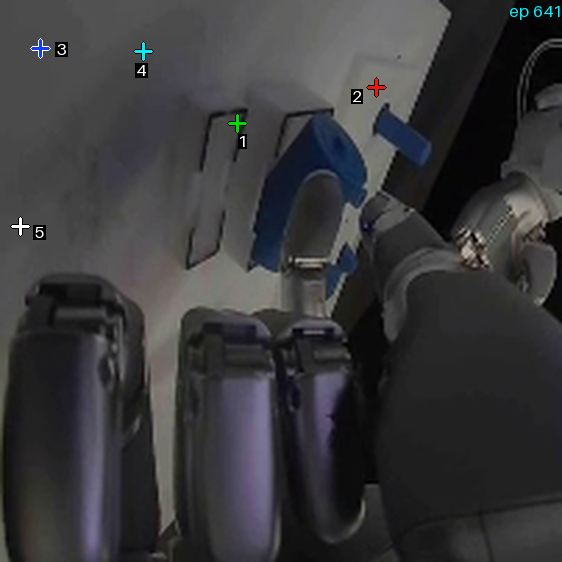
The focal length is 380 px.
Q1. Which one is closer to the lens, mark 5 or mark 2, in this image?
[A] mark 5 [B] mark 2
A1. [A]

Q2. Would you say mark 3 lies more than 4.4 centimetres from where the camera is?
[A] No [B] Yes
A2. [B]

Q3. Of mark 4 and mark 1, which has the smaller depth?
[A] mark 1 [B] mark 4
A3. [B]

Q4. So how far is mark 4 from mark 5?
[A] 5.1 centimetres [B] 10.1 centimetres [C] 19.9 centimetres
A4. [A]

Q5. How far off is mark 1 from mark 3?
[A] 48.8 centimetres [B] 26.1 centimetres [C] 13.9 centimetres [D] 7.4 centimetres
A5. [D]

